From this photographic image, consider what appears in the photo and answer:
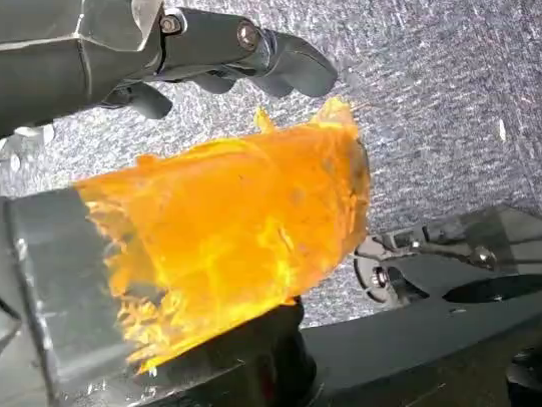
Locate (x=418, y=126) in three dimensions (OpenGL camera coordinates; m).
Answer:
(0.174, 0.092, -0.528)

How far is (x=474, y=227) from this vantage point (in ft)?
1.617

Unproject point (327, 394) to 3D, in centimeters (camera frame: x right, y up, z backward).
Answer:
(1.5, -5.1, -11.8)

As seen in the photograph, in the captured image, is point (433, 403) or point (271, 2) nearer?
point (433, 403)

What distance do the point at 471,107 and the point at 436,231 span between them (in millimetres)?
144

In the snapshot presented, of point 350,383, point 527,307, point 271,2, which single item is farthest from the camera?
point 271,2

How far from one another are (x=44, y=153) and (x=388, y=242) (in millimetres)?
766

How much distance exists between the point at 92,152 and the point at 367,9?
0.579 metres

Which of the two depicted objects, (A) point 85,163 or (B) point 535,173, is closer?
(B) point 535,173

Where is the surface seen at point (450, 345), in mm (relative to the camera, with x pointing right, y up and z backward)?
(56, -45, -141)

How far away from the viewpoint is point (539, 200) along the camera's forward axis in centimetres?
47.5

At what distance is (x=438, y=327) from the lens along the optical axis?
0.540 ft

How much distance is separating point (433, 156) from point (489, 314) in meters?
0.382

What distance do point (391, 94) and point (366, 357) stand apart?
45.2cm

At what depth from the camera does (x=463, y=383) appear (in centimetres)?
13.1

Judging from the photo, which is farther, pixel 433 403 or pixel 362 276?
pixel 362 276

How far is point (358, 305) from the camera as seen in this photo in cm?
58.5

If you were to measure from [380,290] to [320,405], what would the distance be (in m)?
0.457

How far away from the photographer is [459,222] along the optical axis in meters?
0.501

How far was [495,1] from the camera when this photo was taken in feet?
1.558

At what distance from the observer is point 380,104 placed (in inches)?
21.52

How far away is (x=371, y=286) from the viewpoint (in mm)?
559

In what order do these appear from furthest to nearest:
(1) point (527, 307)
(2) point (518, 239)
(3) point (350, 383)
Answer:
(2) point (518, 239) → (1) point (527, 307) → (3) point (350, 383)
